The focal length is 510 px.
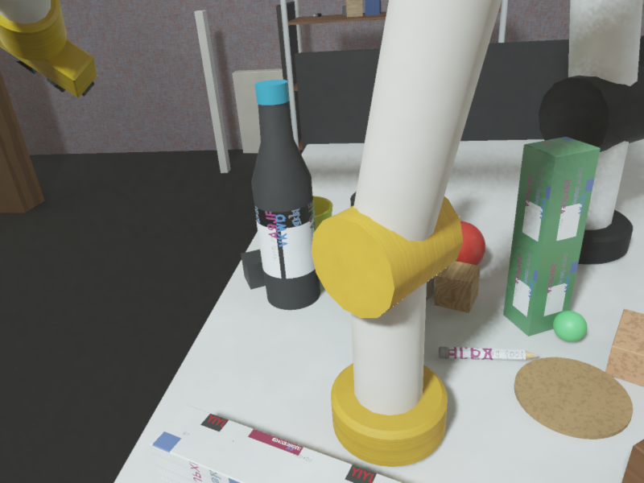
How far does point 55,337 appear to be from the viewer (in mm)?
1857

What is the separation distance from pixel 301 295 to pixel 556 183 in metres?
0.267

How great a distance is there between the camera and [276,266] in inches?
20.55

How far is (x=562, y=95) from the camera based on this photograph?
1.774 ft

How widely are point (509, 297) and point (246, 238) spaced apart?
2.056m

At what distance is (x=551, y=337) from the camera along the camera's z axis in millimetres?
477

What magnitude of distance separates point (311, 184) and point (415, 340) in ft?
0.716

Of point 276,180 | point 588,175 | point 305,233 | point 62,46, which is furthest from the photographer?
point 62,46

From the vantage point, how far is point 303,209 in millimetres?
499

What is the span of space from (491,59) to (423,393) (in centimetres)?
77.4

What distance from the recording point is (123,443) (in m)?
1.400

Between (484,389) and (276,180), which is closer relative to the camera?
(484,389)

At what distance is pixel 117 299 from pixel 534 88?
173.3cm

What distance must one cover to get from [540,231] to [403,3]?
0.272 metres

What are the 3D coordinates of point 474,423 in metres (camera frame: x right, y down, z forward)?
(0.118, 0.140, 0.394)

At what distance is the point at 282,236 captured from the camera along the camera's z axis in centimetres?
50.3

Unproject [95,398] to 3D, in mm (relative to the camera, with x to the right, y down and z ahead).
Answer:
(-696, 484, 1563)

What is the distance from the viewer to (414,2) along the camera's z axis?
222mm

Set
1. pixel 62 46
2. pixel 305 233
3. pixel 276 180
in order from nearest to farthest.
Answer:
1. pixel 276 180
2. pixel 305 233
3. pixel 62 46

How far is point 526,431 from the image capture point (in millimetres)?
383

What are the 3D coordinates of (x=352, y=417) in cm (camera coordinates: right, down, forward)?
(2.2, 12.5, 36.1)

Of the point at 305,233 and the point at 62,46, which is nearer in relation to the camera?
the point at 305,233

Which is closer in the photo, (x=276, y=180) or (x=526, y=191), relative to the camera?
(x=526, y=191)
